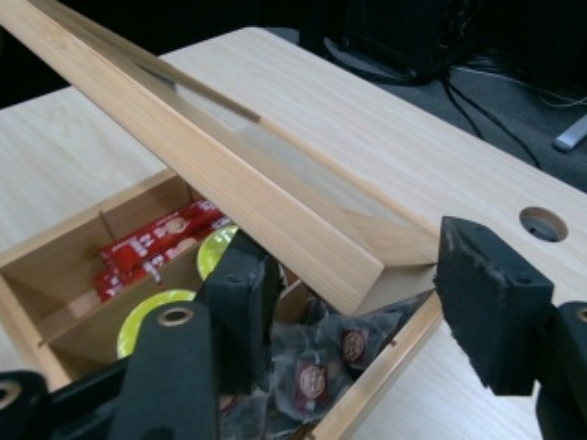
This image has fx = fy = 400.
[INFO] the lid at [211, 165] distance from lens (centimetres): 8.7
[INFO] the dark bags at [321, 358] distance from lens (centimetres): 23.0
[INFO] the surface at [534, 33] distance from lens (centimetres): 163.0
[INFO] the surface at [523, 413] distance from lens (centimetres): 27.3
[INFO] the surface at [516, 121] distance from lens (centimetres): 164.6
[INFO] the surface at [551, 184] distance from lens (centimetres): 44.0
